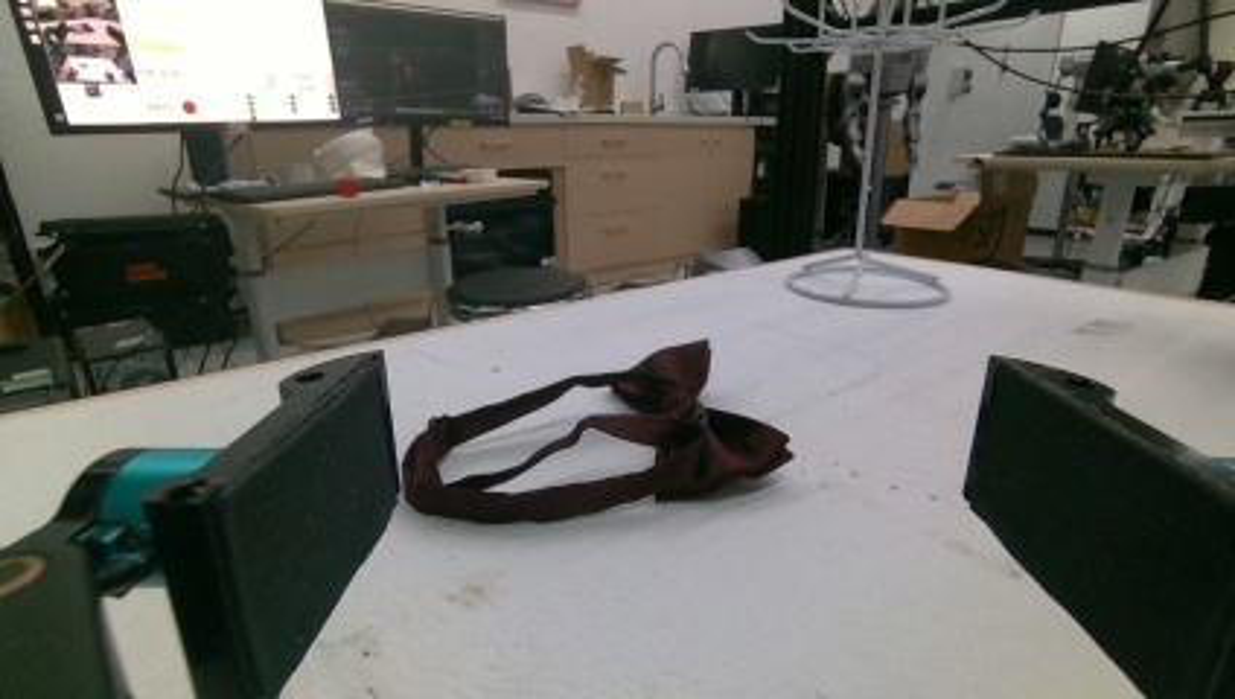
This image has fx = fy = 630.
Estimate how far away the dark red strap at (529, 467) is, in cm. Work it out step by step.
Actual span ≈ 13.0 cm
Edge pixels: (410, 503), (720, 411)
Apparent span = √((720 − 410)² + (503 − 411)²) = 323 px
Depth = focal length × actual span / apparent span = 630 × 13.0 / 323 = 25.4 cm
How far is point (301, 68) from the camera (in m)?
1.566
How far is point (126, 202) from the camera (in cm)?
236.5
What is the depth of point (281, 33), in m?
1.510
